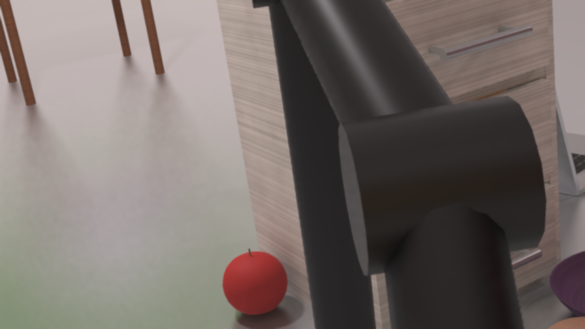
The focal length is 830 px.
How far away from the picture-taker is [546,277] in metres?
1.032

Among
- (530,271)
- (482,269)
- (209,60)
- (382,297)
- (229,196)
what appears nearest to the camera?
(482,269)

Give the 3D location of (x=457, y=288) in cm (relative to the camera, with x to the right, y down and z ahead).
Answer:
(5.5, 4.2, 27.9)

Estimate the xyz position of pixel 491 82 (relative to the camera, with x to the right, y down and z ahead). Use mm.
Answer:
(215, -88, 892)

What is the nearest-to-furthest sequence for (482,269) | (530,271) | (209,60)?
(482,269) → (530,271) → (209,60)

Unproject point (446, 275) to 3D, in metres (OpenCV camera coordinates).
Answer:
(0.052, 0.038, 0.281)

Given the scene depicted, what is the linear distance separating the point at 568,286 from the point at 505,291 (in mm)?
736

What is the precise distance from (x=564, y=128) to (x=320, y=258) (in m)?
0.715

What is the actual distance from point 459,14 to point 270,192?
1.119 feet

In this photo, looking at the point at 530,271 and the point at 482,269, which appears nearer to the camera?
the point at 482,269

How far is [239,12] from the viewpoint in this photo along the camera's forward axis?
97.6 cm

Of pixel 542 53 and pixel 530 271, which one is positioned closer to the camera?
pixel 542 53

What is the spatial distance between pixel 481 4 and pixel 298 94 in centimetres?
41.3

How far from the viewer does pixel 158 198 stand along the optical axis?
148.8cm

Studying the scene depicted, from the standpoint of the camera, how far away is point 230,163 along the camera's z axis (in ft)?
5.280

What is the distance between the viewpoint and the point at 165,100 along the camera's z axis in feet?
7.046

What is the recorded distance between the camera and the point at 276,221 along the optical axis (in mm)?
1061

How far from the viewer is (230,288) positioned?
3.353 feet

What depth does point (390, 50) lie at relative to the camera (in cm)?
35.7

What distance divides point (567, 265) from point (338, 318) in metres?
0.483

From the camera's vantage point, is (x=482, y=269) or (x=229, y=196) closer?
(x=482, y=269)

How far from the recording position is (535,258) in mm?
939

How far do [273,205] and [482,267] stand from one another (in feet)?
2.549
